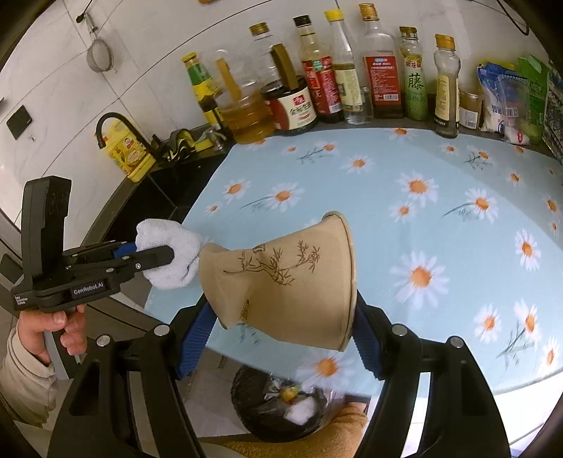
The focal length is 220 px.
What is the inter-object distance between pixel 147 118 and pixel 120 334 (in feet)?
2.839

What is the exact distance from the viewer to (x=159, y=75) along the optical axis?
1.478 ft

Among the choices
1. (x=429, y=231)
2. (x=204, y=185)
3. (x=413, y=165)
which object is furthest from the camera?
(x=204, y=185)

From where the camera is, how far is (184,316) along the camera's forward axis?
0.087m

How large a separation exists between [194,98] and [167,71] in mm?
133

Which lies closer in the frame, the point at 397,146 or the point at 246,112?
the point at 397,146

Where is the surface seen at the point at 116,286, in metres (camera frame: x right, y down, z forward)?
(-0.133, 0.043, 0.137)

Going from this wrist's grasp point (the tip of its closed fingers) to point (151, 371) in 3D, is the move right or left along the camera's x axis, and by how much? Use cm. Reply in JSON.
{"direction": "left", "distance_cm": 4.3}

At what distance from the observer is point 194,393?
0.952m

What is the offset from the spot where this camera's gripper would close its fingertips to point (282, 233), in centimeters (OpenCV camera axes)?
(0.4, -3.7, 15.9)

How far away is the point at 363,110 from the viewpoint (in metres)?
0.352

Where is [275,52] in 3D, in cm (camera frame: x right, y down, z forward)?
(-0.7, -32.7, 28.8)

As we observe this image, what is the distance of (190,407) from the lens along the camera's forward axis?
2.967ft

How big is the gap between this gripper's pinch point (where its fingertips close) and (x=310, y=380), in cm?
11.8

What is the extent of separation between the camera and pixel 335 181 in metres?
0.311

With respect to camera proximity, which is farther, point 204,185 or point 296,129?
point 204,185

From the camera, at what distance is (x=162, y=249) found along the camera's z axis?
0.189 meters

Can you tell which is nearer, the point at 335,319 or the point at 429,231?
the point at 335,319

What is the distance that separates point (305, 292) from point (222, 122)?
1.756 ft

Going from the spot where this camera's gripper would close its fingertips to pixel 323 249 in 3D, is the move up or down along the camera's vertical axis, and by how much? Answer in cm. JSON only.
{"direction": "up", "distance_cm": 2.9}

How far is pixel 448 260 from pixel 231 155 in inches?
18.30

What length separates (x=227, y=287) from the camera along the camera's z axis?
0.100m

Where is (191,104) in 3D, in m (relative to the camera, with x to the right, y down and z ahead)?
(-0.269, -0.399, 0.539)

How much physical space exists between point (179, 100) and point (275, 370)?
725 millimetres

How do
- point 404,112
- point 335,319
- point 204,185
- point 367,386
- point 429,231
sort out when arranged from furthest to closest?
point 204,185, point 404,112, point 429,231, point 367,386, point 335,319

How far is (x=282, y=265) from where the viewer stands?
0.099 meters

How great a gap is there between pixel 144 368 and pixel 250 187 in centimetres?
34.6
